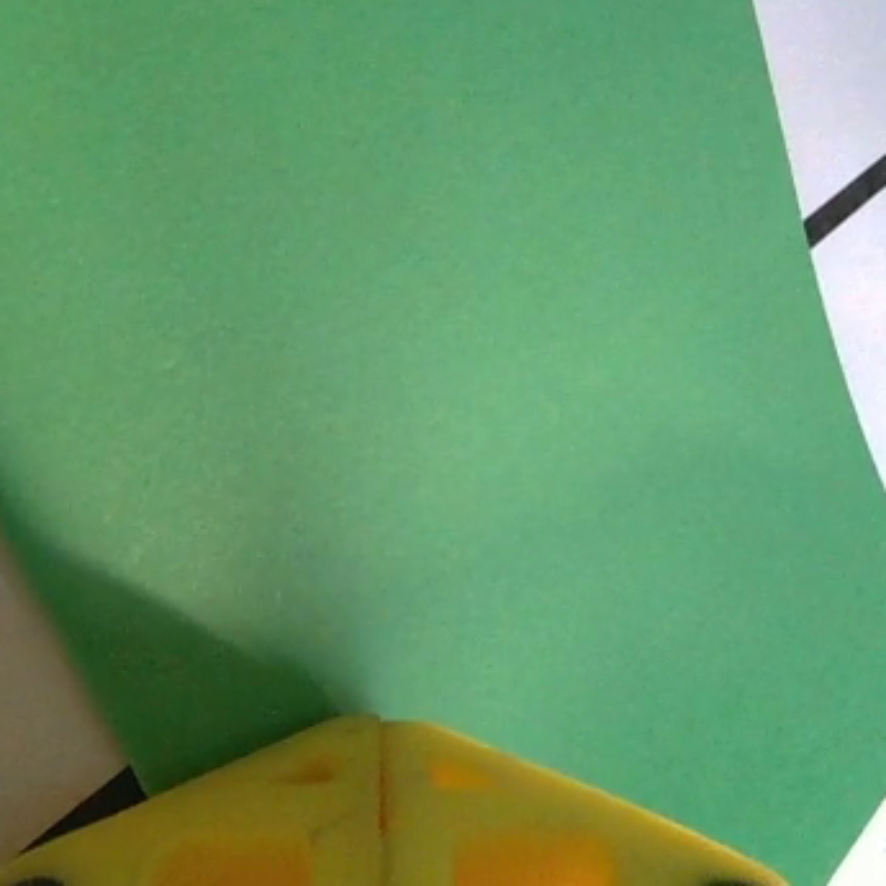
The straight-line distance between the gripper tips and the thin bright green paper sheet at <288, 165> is 6 cm.
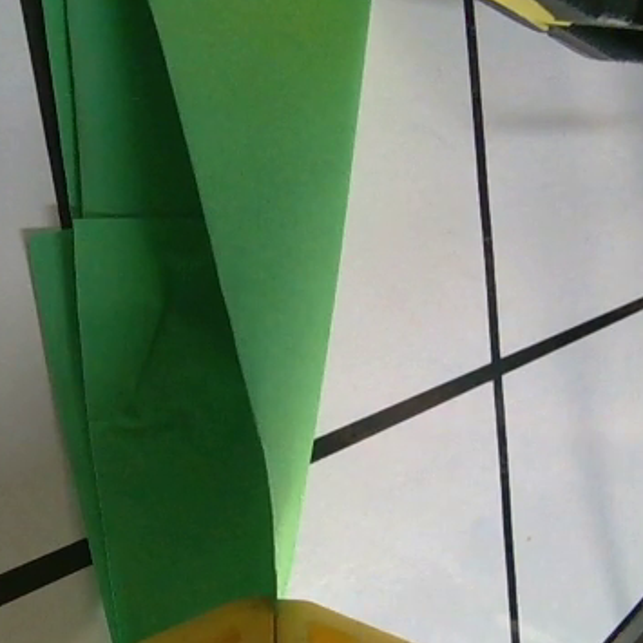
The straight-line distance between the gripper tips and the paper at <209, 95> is 8 cm.
